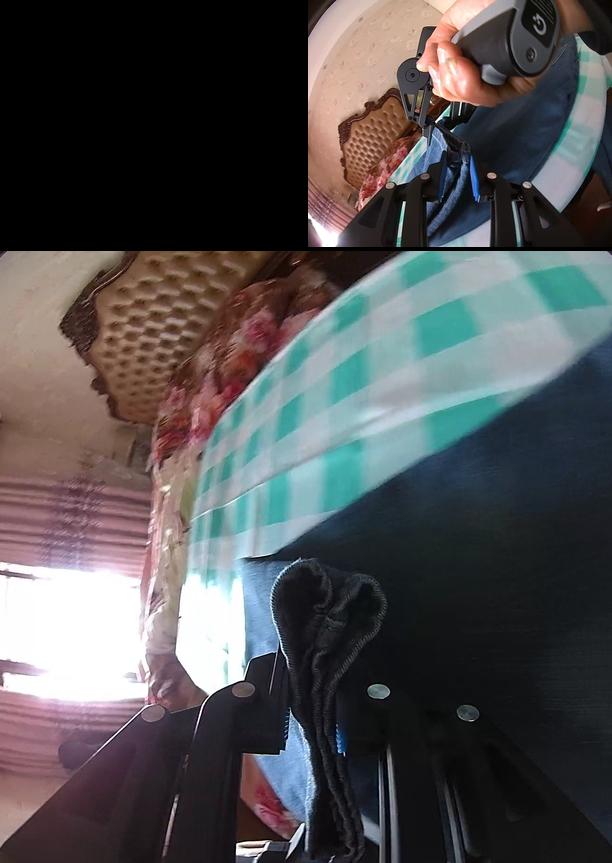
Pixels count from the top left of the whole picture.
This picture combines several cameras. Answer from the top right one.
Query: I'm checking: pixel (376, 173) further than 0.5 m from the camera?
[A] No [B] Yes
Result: B
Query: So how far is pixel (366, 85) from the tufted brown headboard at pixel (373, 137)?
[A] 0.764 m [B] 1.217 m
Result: A
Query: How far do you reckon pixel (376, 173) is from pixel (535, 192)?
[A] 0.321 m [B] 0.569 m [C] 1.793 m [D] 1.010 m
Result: C
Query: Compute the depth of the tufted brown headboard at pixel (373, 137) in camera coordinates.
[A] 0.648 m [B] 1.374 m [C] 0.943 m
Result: B
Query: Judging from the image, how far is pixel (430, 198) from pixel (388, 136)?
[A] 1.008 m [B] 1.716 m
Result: B
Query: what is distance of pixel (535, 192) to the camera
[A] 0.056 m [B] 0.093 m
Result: A
